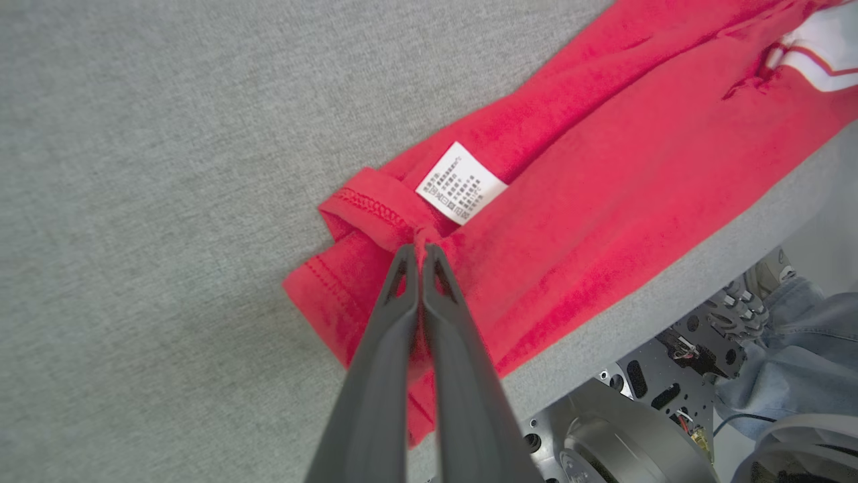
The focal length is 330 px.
Keeping the small white label where it is, which way must the garment at column 647, row 113 be moved to reach it, right or left?
Left.
Is a gripper opening of 3 inches wide enough to fit around the small white label? Yes or no?
Yes.
Picture-wise, does getting the small white label to the garment at column 647, row 113 require moving it down or up?
Up.
